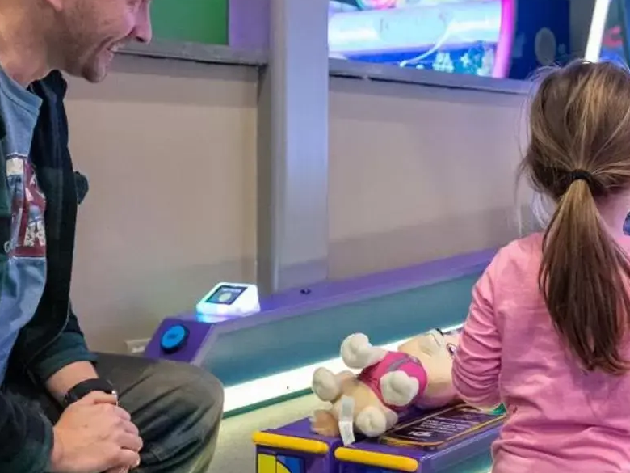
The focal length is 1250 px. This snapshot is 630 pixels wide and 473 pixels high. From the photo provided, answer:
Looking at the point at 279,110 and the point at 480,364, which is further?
the point at 279,110

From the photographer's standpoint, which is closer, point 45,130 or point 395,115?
point 45,130

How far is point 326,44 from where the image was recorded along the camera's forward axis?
320 centimetres

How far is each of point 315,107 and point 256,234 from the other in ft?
1.16

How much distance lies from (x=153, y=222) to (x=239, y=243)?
11.4 inches

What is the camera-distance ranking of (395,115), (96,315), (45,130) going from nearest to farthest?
(45,130)
(96,315)
(395,115)

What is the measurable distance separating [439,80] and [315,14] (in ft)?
2.16

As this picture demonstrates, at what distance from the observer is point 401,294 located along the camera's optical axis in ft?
9.84

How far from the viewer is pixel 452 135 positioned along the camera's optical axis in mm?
3809

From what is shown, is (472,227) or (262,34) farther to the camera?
(472,227)

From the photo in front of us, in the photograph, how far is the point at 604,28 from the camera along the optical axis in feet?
13.4

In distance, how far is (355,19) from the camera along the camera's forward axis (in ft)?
18.6

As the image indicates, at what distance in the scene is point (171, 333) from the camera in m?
2.60

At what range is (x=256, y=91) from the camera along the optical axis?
313 cm

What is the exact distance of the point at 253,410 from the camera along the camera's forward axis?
2739mm

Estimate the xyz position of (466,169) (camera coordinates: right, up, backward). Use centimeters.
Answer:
(47, 21, -389)

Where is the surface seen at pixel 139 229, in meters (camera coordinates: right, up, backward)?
(-0.39, 0.02, -2.89)

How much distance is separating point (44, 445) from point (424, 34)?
4.10 meters

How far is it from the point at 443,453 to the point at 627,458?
401 mm

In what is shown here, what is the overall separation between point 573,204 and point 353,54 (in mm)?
4378

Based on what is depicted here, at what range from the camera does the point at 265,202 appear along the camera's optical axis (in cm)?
315

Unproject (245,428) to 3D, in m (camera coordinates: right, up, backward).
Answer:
(-0.14, -0.40, -2.64)

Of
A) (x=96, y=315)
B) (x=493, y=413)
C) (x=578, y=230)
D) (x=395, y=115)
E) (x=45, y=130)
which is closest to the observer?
(x=578, y=230)
